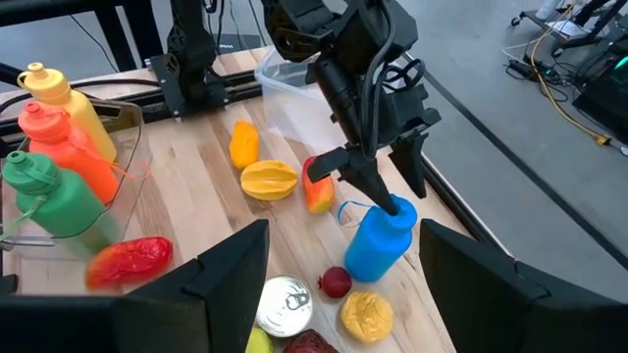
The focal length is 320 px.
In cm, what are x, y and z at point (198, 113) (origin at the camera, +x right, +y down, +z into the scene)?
(-26.0, -14.6, 71.1)

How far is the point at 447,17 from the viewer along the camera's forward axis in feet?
10.540

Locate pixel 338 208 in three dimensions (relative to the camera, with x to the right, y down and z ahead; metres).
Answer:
(0.043, 0.056, 0.609)

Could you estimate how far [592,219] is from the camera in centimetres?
187.2

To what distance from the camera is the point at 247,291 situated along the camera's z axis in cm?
8.3

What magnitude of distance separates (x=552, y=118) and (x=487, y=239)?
2.421m

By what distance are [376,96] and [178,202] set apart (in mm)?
414

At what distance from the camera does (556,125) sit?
237.0 centimetres

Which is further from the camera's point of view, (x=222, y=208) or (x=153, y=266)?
(x=222, y=208)

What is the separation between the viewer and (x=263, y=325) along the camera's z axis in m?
0.433

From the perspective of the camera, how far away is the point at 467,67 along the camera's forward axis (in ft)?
8.870

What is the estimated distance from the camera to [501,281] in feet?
0.213

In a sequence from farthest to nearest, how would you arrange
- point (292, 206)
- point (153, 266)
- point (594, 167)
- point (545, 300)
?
point (594, 167)
point (292, 206)
point (153, 266)
point (545, 300)

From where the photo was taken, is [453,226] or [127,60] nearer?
[453,226]

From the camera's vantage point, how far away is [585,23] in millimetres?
2959

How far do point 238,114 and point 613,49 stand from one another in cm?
318.9

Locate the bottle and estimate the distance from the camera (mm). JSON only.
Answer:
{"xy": [382, 240], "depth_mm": 433}

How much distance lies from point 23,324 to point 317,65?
0.379 m
